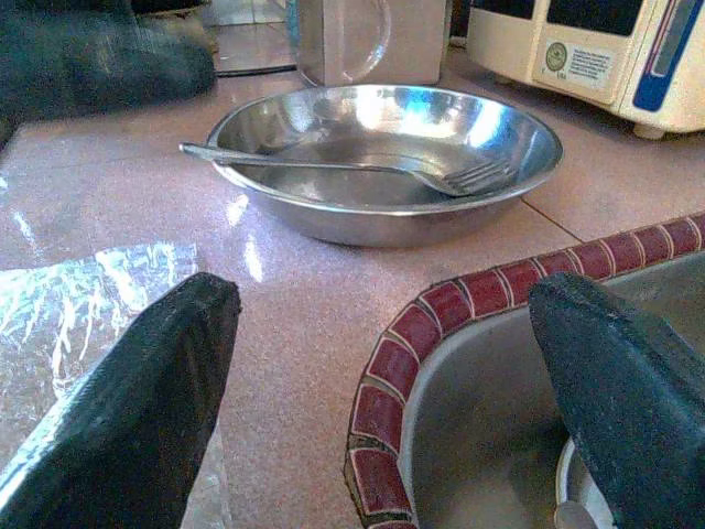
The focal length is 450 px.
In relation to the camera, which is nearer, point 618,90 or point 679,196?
point 679,196

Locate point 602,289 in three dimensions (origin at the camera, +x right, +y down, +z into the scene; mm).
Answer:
(49, 6, 85)

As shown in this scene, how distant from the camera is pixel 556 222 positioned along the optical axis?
21.9cm

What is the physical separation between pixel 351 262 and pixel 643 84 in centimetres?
21.5

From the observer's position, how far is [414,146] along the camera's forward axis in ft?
0.900

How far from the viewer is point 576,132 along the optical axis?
12.10 inches

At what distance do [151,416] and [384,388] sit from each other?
0.091 m

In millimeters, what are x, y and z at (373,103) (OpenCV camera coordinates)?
(15, -102, 288)

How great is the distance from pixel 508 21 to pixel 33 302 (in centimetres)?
36.8

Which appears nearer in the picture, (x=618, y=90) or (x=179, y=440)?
(x=179, y=440)

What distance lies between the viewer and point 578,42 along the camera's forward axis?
0.959ft

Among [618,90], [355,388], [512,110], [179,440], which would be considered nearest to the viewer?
[179,440]

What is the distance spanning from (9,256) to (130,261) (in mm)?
59

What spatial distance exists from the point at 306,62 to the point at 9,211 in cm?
26.8

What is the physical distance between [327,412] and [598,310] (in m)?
0.083

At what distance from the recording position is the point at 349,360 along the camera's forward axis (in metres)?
0.148

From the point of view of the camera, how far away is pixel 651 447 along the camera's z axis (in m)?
0.064

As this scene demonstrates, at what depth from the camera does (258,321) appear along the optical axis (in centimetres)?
16.3

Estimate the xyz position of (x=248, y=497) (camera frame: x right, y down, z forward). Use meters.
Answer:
(-0.026, 0.061, 0.111)

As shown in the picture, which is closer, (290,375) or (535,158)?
(290,375)

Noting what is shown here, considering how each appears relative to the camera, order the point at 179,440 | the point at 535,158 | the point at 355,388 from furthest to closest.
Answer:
the point at 535,158 > the point at 355,388 > the point at 179,440

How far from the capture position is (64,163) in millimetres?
285

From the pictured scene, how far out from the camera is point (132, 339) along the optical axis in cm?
6.7
